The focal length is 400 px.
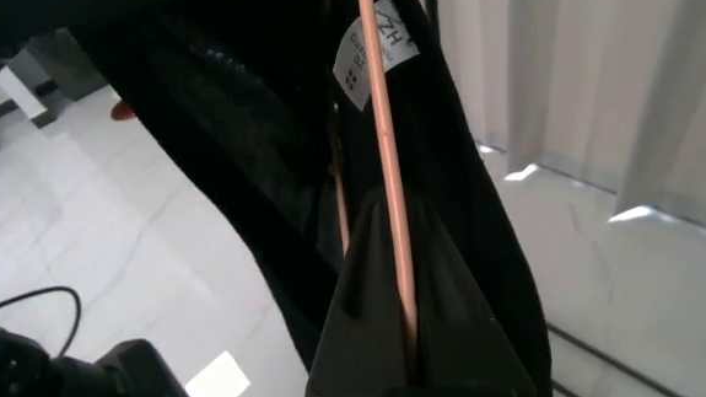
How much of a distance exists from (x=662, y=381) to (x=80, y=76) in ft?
12.738

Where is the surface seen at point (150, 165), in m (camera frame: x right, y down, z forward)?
(-1.164, -0.190, 2.302)

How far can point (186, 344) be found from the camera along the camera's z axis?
1.400 m

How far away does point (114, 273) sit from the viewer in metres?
1.753

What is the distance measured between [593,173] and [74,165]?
2.875m

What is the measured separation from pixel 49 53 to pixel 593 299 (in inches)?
145.96

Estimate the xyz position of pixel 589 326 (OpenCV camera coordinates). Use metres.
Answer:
(0.683, 0.368, 1.119)

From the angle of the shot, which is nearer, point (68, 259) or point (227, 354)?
point (227, 354)

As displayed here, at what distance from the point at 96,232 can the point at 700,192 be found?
2475 millimetres

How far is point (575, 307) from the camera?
1165mm

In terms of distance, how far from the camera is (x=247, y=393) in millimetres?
1221

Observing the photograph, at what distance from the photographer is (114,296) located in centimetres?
165.0

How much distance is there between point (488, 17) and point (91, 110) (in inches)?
119.78

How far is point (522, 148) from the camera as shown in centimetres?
149.4

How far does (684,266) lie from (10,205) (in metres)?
3.300

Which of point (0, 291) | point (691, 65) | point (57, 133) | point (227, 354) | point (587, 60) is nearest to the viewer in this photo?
point (691, 65)

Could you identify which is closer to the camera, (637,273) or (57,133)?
(637,273)

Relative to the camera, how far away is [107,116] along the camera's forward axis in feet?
9.571

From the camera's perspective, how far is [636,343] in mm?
1054

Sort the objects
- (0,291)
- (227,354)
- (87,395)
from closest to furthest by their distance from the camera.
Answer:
(87,395) → (227,354) → (0,291)

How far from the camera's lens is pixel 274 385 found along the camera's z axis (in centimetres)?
121.8

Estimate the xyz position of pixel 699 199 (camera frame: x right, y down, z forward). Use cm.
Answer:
(105.4, 0.3, 118.0)

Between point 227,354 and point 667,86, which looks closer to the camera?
point 667,86
